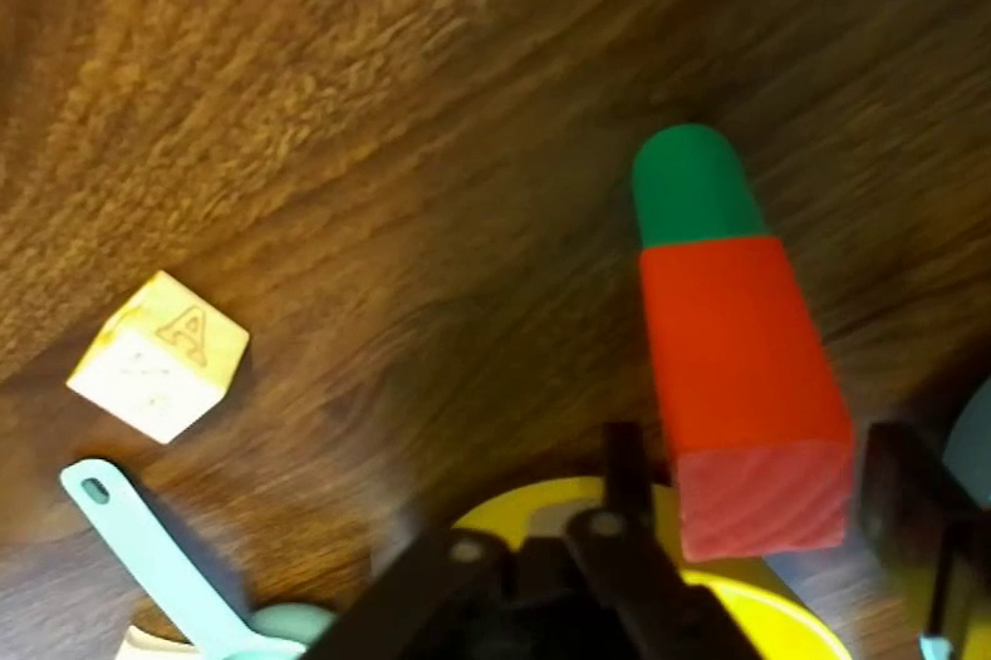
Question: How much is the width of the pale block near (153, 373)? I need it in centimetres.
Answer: 3.6

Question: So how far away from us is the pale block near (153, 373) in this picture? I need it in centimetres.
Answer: 24.8

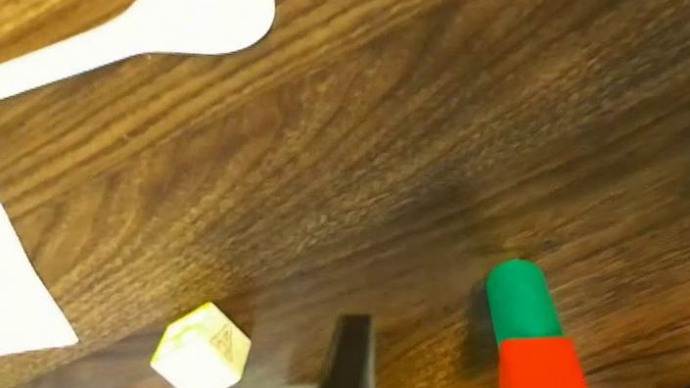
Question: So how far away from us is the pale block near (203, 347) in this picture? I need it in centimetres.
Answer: 33.1

